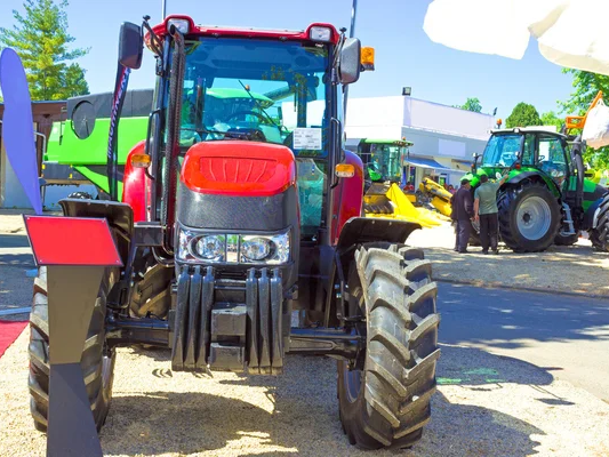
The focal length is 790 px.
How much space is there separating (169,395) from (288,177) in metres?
1.87

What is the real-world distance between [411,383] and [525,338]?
435 centimetres

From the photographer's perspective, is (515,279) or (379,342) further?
(515,279)

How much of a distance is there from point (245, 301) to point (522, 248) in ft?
43.2

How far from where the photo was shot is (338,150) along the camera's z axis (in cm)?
543

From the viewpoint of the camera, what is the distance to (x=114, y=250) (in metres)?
3.13

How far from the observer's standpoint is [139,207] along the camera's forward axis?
21.7 feet

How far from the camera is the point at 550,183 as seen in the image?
16933 millimetres

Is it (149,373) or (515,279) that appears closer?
(149,373)

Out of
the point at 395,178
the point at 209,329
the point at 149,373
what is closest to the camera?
the point at 209,329

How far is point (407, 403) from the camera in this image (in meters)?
4.01

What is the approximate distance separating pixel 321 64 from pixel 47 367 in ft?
9.08

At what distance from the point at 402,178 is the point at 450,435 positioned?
27.6m

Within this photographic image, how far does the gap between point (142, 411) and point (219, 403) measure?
1.71 feet

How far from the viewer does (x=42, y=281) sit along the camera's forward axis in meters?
4.24

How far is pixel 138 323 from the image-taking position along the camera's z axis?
4.26 meters

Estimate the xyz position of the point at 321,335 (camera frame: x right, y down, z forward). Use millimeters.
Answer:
(92, 577, 4278)

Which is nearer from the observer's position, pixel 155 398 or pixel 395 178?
pixel 155 398

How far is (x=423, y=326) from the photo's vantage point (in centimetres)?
400

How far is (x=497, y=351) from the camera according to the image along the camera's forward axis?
7.35m

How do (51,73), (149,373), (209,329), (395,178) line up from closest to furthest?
1. (209,329)
2. (149,373)
3. (395,178)
4. (51,73)

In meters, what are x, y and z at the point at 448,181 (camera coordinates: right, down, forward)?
(9.27, -3.05, 51.05)

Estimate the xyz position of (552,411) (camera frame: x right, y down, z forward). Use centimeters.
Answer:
(166, 123, 532)
